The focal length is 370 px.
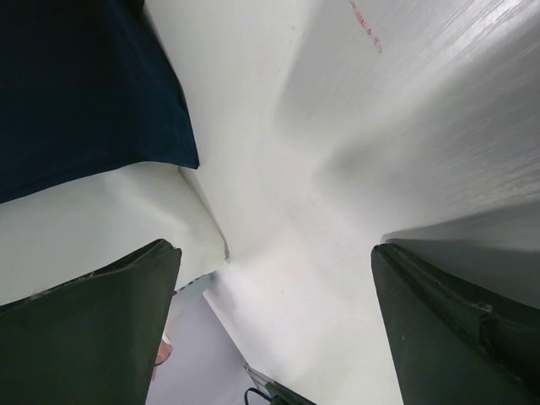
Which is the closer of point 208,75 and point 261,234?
point 208,75

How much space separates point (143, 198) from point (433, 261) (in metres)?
0.24

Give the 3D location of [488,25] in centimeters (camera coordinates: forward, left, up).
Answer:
(7.8, -4.8, 3.9)

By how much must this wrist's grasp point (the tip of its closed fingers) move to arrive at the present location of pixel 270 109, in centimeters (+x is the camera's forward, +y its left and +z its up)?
(2.4, 0.2, 6.2)

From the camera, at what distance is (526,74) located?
0.252 feet

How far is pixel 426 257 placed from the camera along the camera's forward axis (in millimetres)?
135

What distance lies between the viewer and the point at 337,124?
138 millimetres

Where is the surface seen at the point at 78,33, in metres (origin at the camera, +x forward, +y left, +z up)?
(0.231, 0.121, 0.107)

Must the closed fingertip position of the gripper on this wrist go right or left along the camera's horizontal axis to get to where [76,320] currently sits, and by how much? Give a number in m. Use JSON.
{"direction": "left", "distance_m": 0.042}

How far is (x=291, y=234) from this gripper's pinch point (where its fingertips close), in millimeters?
82

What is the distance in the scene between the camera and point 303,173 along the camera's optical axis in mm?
179

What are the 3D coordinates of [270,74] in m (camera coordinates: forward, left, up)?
(0.158, 0.000, 0.056)

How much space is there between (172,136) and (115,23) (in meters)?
0.09

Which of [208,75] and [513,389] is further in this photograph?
[208,75]

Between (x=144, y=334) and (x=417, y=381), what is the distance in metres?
0.08

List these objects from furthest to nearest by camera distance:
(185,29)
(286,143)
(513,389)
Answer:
(185,29) → (286,143) → (513,389)

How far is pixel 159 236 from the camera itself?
32.7 cm

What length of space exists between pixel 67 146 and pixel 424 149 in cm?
24.2

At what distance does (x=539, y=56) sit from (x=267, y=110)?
11.9 cm

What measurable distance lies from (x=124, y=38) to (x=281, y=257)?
0.18 m

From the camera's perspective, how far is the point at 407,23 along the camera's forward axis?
93 mm

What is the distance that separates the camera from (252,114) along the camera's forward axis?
19.1 cm

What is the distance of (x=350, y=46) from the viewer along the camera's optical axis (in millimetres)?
114

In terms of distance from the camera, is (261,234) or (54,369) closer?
(54,369)

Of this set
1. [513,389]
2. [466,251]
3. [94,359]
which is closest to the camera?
[513,389]

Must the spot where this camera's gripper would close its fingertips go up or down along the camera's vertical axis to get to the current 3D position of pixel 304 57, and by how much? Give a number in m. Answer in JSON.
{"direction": "up", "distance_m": 0.071}

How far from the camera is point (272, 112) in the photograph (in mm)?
173
